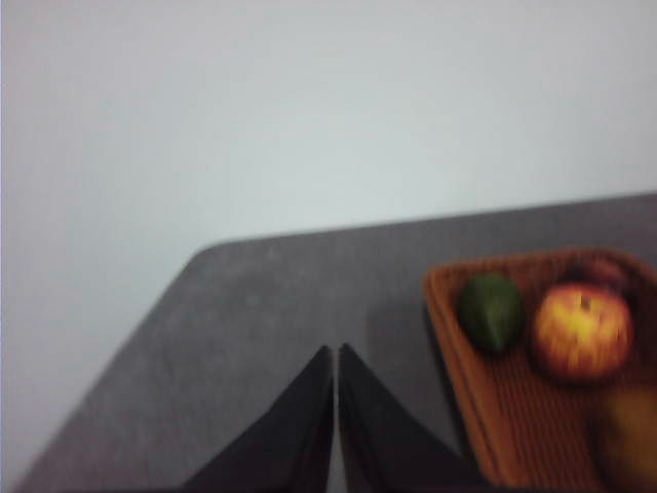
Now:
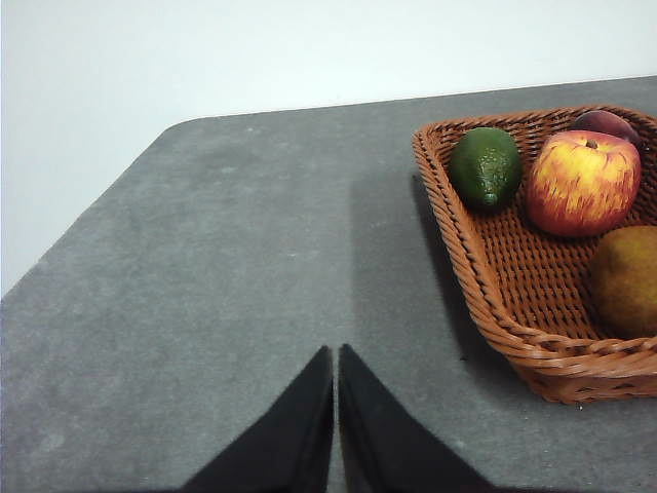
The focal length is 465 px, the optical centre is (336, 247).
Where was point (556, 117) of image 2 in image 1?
[554, 262]
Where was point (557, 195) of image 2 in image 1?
[559, 350]
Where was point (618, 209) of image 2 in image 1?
[616, 365]
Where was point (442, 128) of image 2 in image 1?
[449, 273]
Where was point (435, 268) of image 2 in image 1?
[451, 415]
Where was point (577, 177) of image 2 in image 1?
[575, 335]
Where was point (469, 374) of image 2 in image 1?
out of view
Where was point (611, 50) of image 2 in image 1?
[602, 175]
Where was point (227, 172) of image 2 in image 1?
[252, 302]
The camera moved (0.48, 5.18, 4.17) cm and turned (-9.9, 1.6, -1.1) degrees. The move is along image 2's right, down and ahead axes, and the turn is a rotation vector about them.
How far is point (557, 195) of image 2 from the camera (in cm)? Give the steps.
In image 1: (559, 350)
Lens distortion: small
Corrected for the turn = (559, 350) rotated by (9.9, -1.6, 1.1) degrees = (537, 271)
Disparity in y = 271 − 195 = 76 px
Pixels from centre = 271 − 247 = 24 px
Depth = (focal length × move down − pixels from centre × move ahead) ÷ disparity = (465 × 5.18 − 24 × 4.17) ÷ 76 = (2408.7 − 100.08) ÷ 76 = 2308.62 ÷ 76 = 30.4 cm
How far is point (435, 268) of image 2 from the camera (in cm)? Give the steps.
In image 1: (451, 415)
Lens distortion: small
Corrected for the turn = (451, 415) rotated by (9.9, -1.6, 1.1) degrees = (430, 330)
Disparity in y = 330 − 268 = 62 px
Pixels from centre = 330 − 247 = 83 px
Depth = (focal length × move down − pixels from centre × move ahead) ÷ disparity = (465 × 5.18 − 83 × 4.17) ÷ 62 = (2408.7 − 346.11) ÷ 62 = 2062.59 ÷ 62 = 33.3 cm
